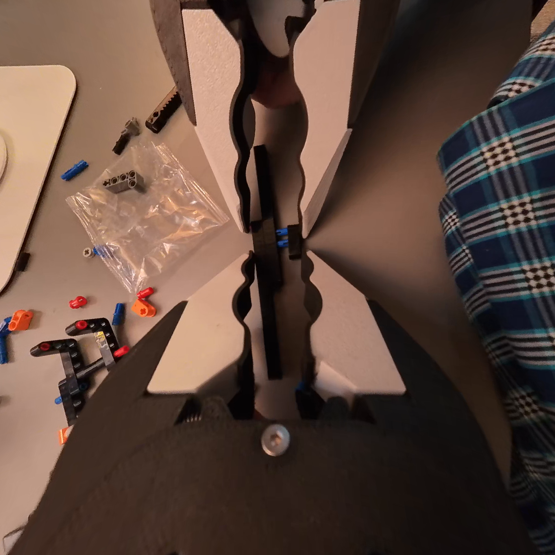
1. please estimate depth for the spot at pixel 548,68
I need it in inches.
Roughly 3.0in from the viewpoint.
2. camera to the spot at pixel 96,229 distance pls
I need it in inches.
Looks like 7.3in.
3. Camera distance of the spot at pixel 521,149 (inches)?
2.7in, roughly.
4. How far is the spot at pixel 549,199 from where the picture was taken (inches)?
I'd estimate 2.6in.
